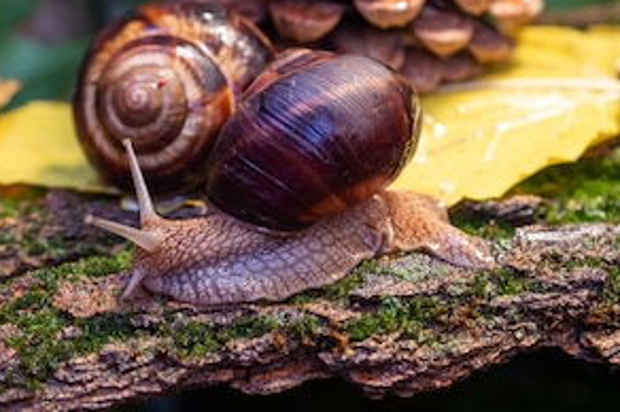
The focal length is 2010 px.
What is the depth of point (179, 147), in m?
0.335
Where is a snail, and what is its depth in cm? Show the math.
Position in the image: (294, 187)
Edges: (132, 264), (417, 132)
Size in the image = √((417 - 132)² + (264 - 132)²) = 314 px
Actual size ≈ 5.0 cm
Depth = focal length · actual size / size in the image = 2010 · 5.0 / 314 = 32.0 cm
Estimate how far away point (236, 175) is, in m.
0.324
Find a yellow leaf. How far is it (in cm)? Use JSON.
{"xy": [30, 151], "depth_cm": 36.2}
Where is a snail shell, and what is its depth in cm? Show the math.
Position in the image: (313, 139)
Edges: (209, 198), (410, 86)
Size in the image = √((410 - 209)² + (198 - 86)²) = 230 px
Actual size ≈ 3.7 cm
Depth = focal length · actual size / size in the image = 2010 · 3.7 / 230 = 32.3 cm
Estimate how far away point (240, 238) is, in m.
0.328
